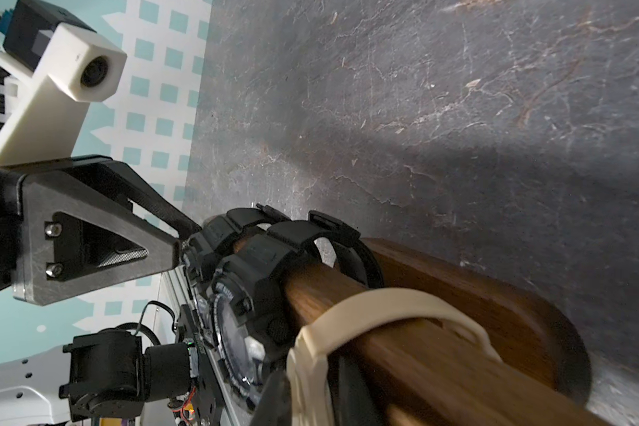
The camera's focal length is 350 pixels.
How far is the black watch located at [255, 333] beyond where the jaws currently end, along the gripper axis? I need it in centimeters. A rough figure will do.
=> 3cm
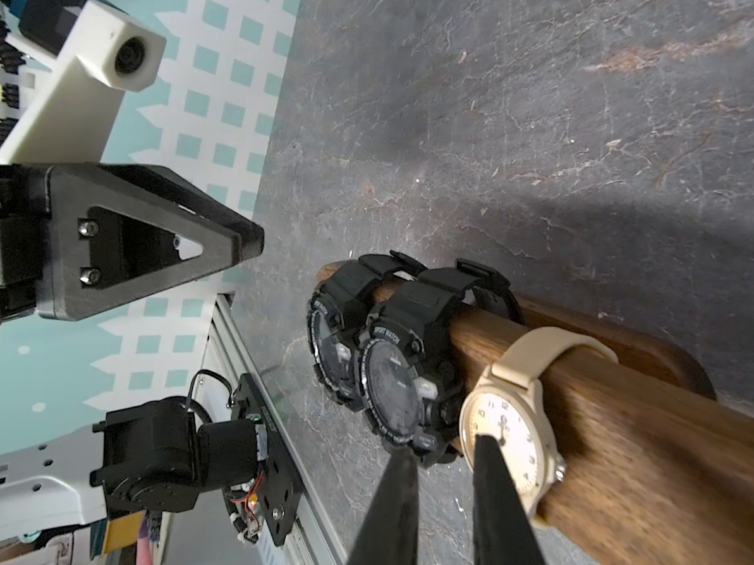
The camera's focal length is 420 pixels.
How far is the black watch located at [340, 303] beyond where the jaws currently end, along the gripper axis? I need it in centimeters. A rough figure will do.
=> 10cm
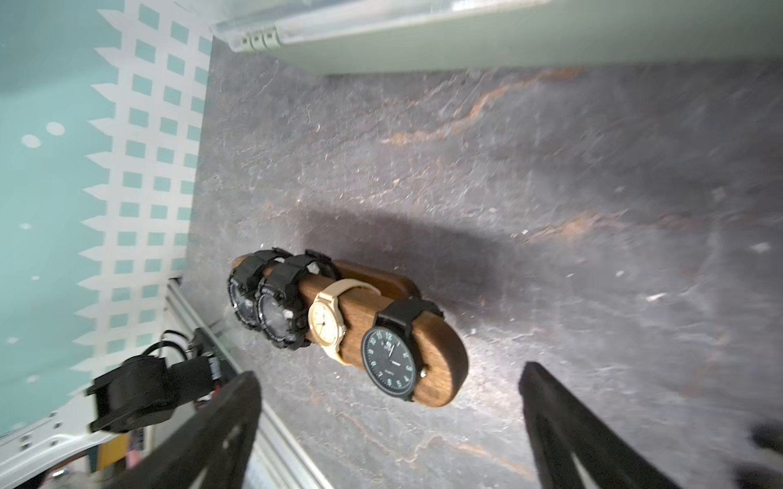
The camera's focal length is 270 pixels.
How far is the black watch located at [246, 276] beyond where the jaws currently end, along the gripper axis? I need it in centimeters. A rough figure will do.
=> 14cm
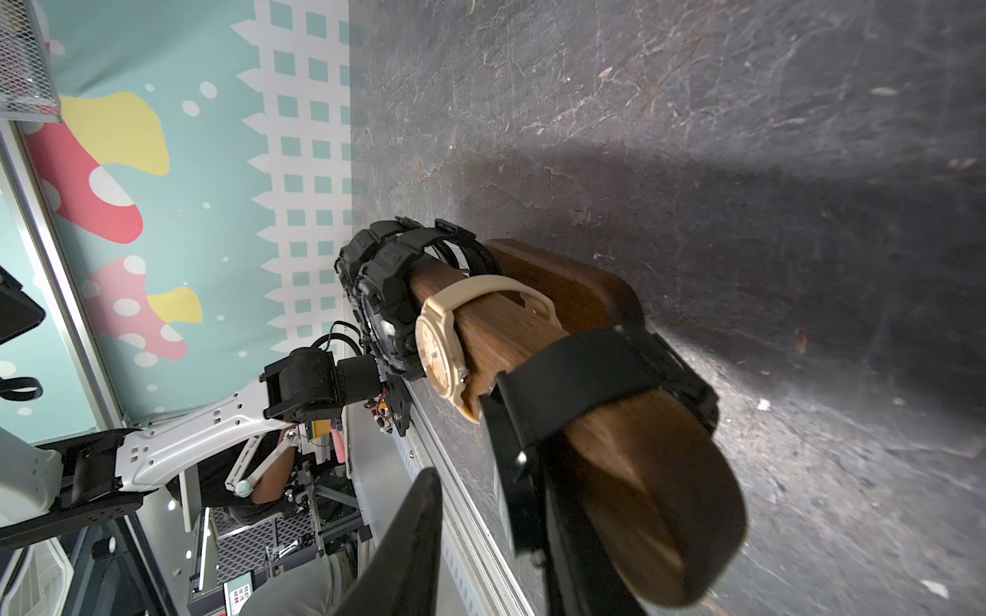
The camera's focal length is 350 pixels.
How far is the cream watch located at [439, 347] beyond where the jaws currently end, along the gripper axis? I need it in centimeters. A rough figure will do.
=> 4cm
